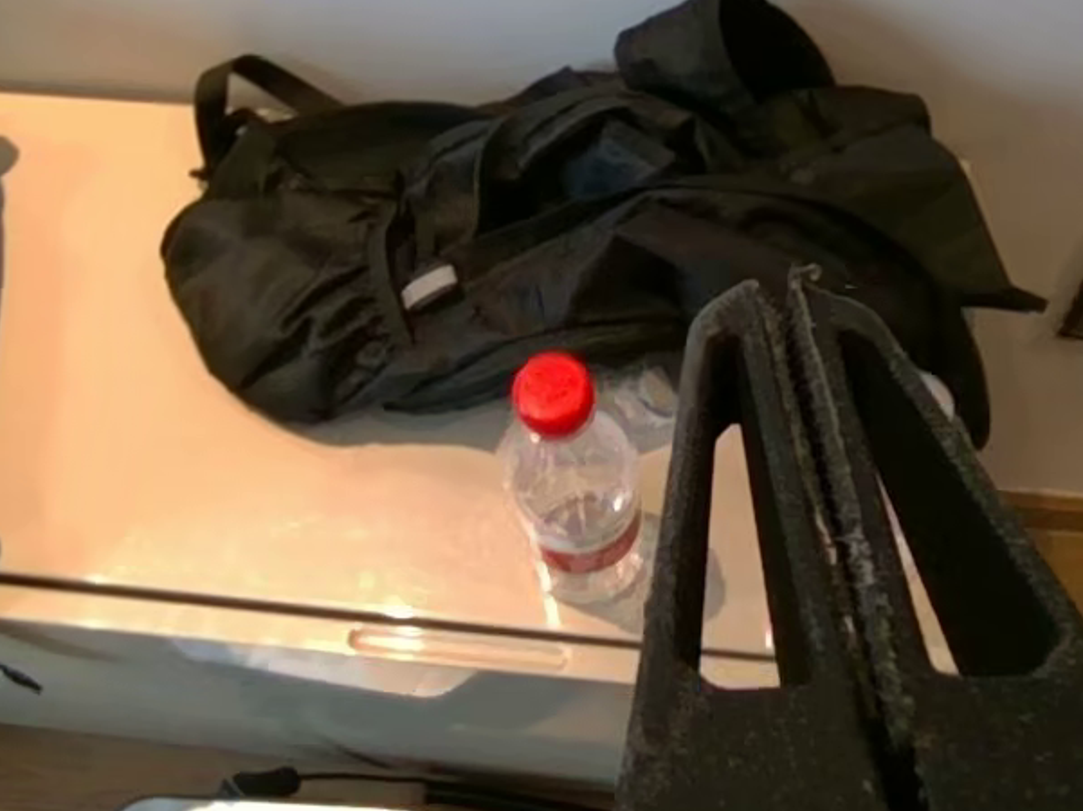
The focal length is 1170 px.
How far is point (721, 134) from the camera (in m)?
0.638
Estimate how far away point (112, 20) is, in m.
0.783
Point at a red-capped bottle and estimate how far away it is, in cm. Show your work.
Pixel: (586, 492)
Opposite edges: (514, 500), (636, 452)
Span in pixels = √((636 - 514)² + (500 - 452)²) = 131 px
Real span ≈ 6.1 cm
Depth = focal length × real span / span in pixels = 1170 × 6.1 / 131 = 54.5 cm
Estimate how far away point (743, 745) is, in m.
0.078
